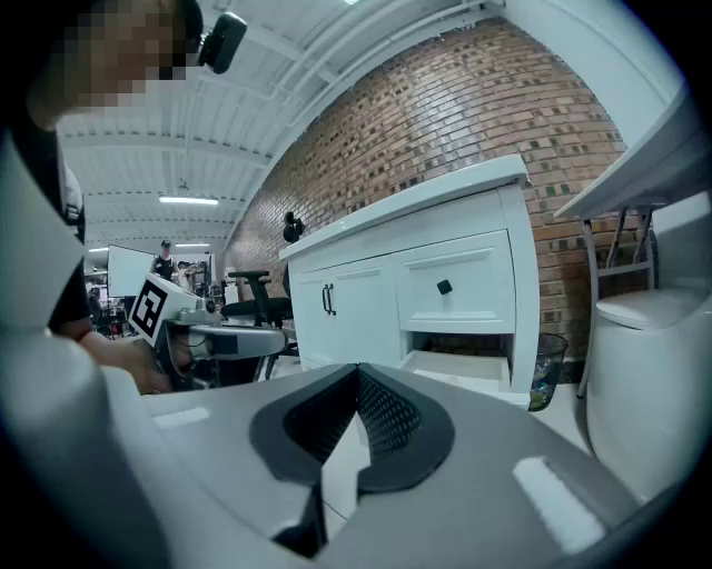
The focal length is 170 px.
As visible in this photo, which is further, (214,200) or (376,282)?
(214,200)

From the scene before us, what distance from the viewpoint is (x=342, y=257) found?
59.9 cm

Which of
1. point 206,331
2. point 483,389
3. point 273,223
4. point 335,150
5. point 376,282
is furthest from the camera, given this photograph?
point 273,223

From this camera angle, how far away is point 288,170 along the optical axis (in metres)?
1.756

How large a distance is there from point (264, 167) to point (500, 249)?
3.222 metres

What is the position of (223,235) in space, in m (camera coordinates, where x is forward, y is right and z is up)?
(3.710, -3.567, 1.261)

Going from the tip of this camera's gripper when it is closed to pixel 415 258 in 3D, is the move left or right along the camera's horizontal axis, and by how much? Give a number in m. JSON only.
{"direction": "right", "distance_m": 0.158}

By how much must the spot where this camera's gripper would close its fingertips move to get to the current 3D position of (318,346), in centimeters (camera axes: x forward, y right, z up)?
(65.3, -17.4, -25.2)

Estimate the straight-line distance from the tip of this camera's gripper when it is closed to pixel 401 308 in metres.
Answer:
0.377

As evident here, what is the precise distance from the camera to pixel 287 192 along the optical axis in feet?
5.849

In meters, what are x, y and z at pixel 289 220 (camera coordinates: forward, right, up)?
(1.181, -0.506, 0.467)

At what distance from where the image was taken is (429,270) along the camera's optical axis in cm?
39.6

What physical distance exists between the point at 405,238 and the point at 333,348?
0.530m

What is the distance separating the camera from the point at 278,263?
6.667 feet

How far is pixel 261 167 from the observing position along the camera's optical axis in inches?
87.50

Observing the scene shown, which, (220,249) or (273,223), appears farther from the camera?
(220,249)

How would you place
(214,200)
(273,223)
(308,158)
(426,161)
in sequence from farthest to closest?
(214,200) → (273,223) → (308,158) → (426,161)

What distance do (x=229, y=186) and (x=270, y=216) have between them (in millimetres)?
1829

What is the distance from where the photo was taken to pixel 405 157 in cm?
84.4

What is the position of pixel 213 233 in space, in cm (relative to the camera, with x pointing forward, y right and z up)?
(352.6, -376.3, 126.7)

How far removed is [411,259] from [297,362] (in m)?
1.178

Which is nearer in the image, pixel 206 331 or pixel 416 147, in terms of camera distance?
pixel 206 331

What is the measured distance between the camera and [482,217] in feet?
0.986

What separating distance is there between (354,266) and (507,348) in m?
0.555

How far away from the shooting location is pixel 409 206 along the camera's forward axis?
38.0 cm

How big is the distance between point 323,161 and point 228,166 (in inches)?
91.12

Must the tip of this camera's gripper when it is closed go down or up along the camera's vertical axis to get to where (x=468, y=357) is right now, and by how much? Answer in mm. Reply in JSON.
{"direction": "down", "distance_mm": 145}
